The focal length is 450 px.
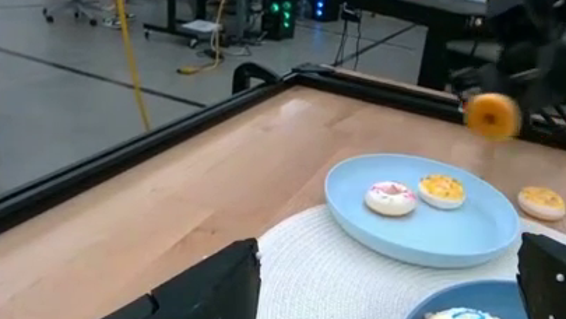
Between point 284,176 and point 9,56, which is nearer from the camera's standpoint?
point 284,176

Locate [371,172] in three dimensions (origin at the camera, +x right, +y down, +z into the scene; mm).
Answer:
(97, 14, 486)

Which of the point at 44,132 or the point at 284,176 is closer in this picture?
the point at 284,176

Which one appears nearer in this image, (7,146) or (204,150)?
(204,150)

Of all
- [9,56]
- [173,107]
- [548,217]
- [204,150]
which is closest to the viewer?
[548,217]

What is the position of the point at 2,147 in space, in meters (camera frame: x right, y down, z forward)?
(-1.298, -0.054, 2.292)

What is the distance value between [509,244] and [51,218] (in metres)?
0.386

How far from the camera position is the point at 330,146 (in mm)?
575

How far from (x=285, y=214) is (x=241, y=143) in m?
0.164

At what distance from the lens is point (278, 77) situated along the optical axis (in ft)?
2.475

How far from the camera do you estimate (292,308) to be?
0.311 metres

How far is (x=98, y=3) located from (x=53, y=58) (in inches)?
61.37

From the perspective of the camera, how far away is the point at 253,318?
0.326 feet

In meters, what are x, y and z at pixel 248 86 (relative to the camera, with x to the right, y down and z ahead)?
(-0.055, -0.121, 0.768)

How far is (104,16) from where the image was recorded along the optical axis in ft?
15.457

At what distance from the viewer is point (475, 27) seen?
3.297 ft

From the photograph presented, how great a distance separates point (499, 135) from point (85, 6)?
5172 mm

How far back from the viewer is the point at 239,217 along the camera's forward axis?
413mm

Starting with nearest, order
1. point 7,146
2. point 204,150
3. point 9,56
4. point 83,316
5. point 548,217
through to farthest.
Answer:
point 83,316
point 548,217
point 204,150
point 7,146
point 9,56

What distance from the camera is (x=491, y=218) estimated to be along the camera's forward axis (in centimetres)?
42.0

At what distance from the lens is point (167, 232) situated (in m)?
0.387

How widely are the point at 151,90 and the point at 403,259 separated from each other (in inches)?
119.29

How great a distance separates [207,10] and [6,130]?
264.6 cm
